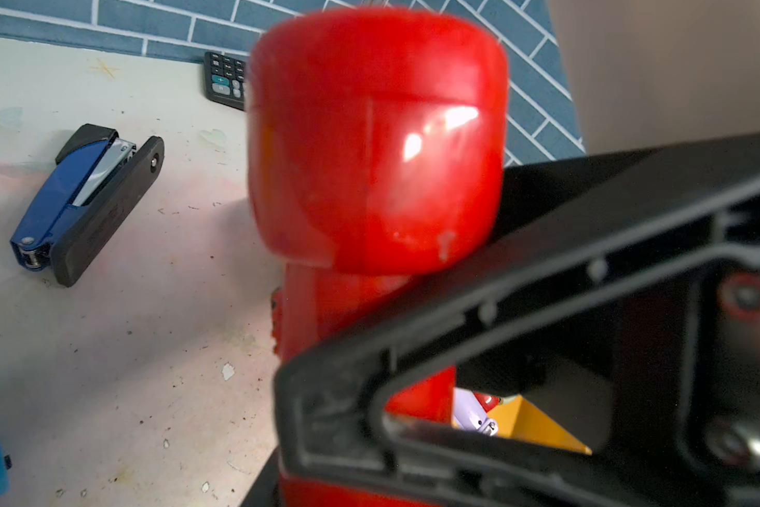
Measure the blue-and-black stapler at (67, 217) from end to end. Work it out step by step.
Actual size ≈ 12.2 cm
Edge pixels: (28, 269), (126, 141)
Size in pixels = √((126 − 28)² + (269 − 141)²) = 161 px
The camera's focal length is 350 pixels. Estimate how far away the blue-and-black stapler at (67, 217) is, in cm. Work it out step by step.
Depth = focal length × actual size ÷ size in pixels = 350 × 12.2 ÷ 161 = 26.5 cm
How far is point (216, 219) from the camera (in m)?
0.350
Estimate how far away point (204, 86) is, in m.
0.484
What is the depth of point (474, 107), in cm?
5.7
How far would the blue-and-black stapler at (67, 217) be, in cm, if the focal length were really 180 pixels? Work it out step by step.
Depth = focal length × actual size ÷ size in pixels = 180 × 12.2 ÷ 161 = 13.6 cm
